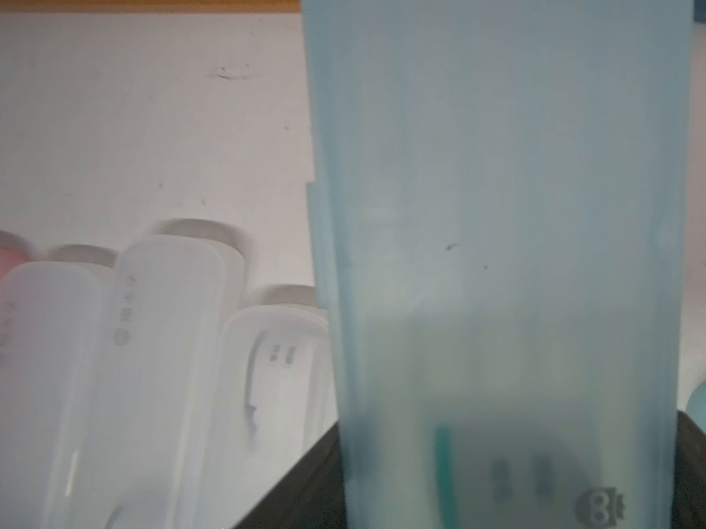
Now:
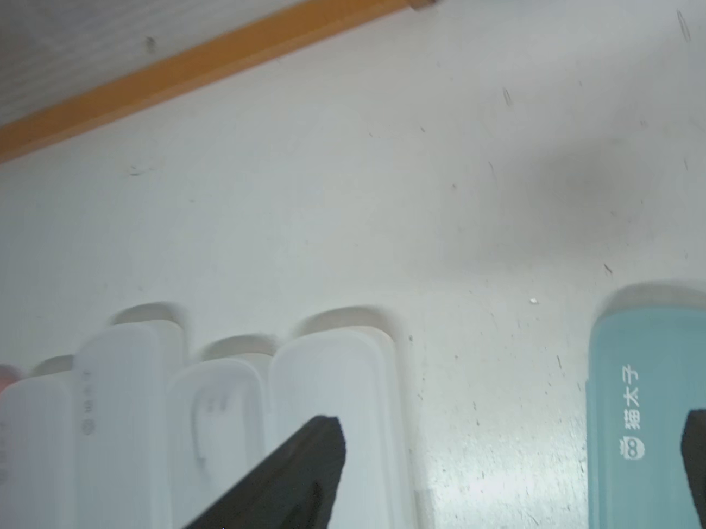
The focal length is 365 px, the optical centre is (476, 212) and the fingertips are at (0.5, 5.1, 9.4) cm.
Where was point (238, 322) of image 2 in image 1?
[316, 273]
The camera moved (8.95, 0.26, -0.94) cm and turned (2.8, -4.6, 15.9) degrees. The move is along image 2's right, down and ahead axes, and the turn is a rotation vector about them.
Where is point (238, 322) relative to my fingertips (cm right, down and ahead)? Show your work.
Match in image 1: (316, 273)
Lens distortion: small
Without the rotation = (316, 273) rotated by (-2.8, 4.6, -15.9) degrees = (372, 326)
Parallax in x = 372 − 238 = 134 px
Pixels from centre = 372 − 476 = -104 px
Depth = (focal length × move right − pixels from centre × move ahead) ÷ parallax = (365 × 8.95 − (-104) × (-0.94)) ÷ 134 = (3266.75 − 97.76) ÷ 134 = 3168.99 ÷ 134 = 23.6 cm
Right of the camera ≈ -15.4 cm
Down from the camera ≈ 6.6 cm
From the fingertips = (right, down, depth) − fingertips = (-15.4, 6.6, 23.6) − (0.5, 5.1, 9.4) = (-15.9, 1.5, 14.2) cm
Would closing now pinch that exact spot? no
